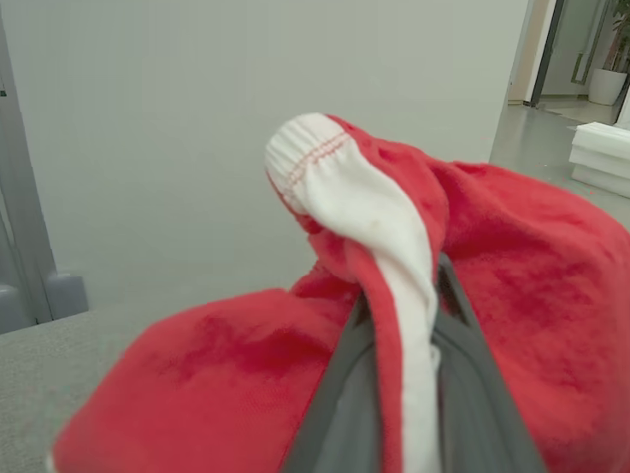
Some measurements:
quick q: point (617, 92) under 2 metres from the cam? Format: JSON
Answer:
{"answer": false}
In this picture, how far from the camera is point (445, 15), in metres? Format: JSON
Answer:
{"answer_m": 0.789}
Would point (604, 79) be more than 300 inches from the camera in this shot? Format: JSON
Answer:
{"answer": false}
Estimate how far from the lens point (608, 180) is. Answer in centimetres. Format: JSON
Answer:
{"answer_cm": 171.9}
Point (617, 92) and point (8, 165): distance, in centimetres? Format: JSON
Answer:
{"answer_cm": 484.9}
